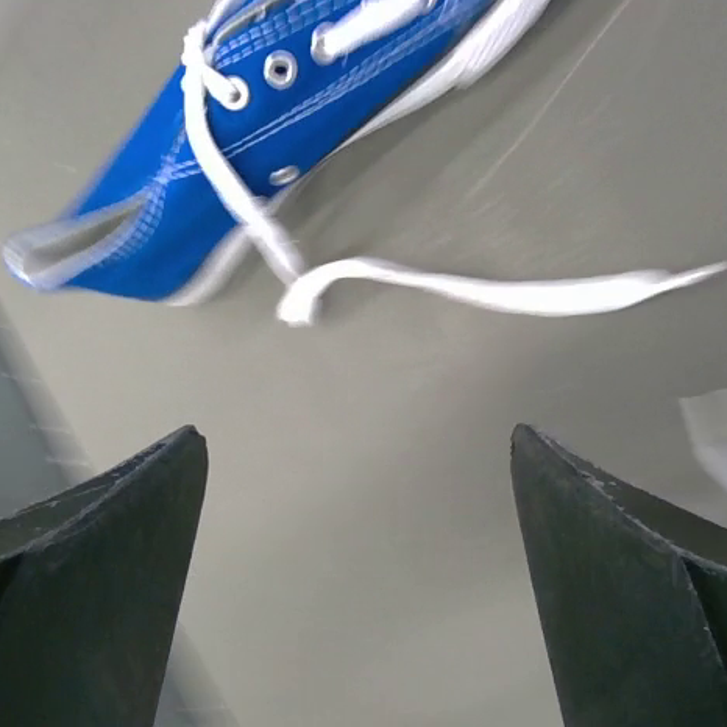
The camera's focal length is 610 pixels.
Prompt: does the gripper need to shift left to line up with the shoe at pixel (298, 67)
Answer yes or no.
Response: yes

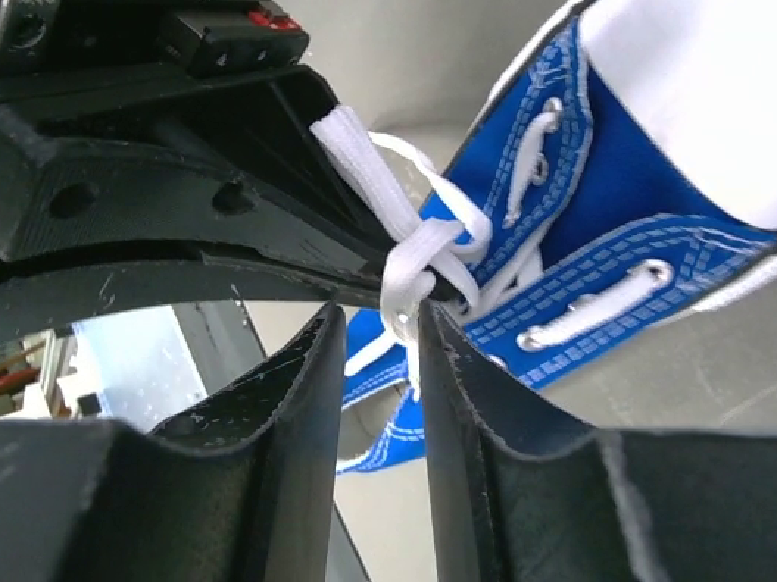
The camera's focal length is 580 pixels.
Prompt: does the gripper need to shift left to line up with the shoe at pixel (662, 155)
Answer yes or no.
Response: no

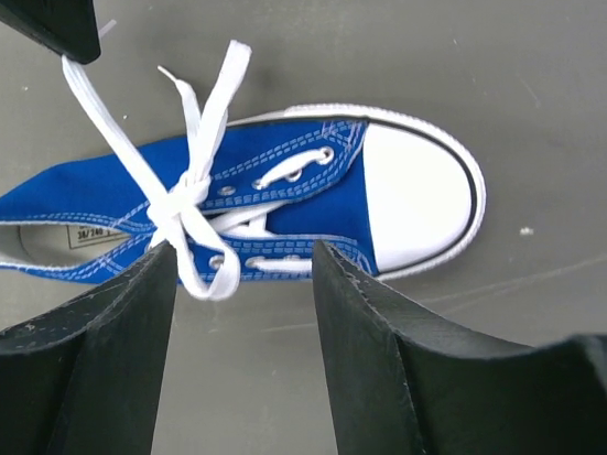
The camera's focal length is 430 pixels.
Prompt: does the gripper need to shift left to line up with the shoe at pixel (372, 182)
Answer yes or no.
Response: no

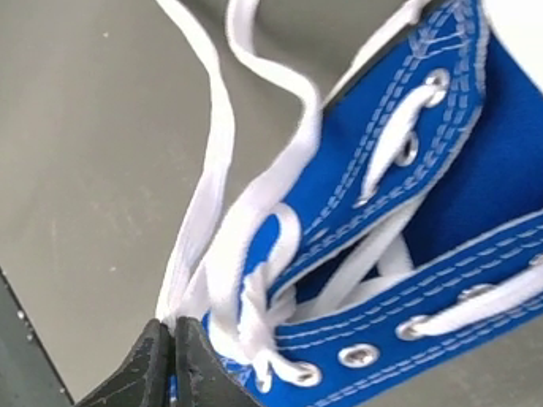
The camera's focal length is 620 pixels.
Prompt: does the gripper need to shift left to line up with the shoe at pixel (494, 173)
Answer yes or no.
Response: no

